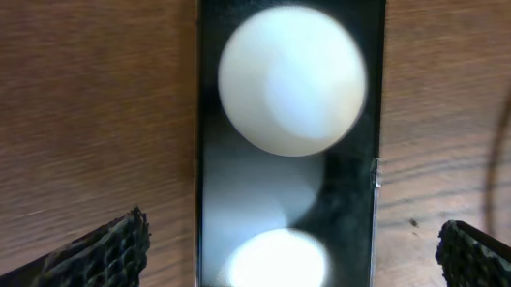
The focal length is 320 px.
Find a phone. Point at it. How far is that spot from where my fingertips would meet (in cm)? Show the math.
Where the fingertips would meet: at (297, 235), depth ≈ 9.5 cm
Phone: at (292, 6), depth ≈ 12.0 cm
Forward = object depth − fingertip depth = 12.0 − 9.5 = 2.5 cm
Right of the fingertips ≈ -0.2 cm
Down from the fingertips ≈ -7.9 cm
Total distance = √(forward² + right² + down²) = √(2.5² + (-0.2)² + (-7.9)²) = 8.3 cm
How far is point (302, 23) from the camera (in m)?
0.12
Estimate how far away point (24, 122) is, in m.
0.11
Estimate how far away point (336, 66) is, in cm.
12.5
